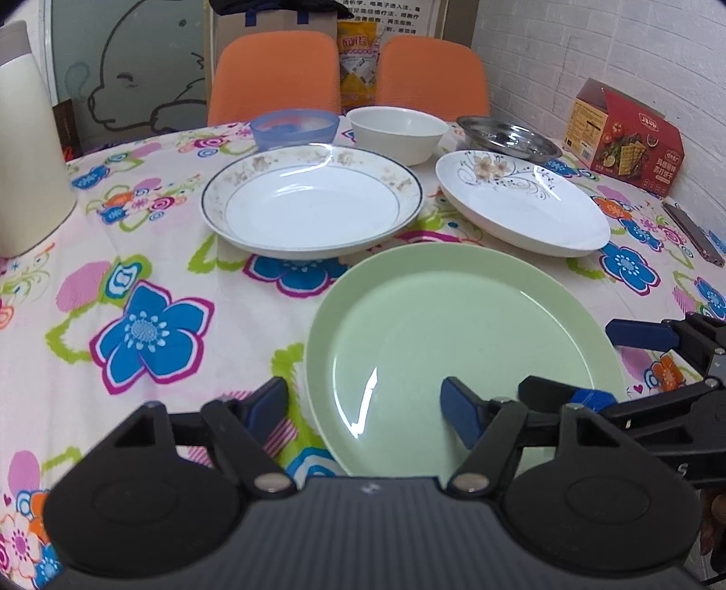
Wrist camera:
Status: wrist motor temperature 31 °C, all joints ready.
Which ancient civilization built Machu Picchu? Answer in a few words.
The Inca
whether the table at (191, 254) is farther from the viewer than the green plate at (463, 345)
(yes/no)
yes
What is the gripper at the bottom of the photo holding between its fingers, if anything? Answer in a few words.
Nothing, its fingers are apart
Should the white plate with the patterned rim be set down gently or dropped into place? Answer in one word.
Gently
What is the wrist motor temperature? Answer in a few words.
31 °C
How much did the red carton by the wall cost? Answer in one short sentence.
I can't tell its price from the photo.
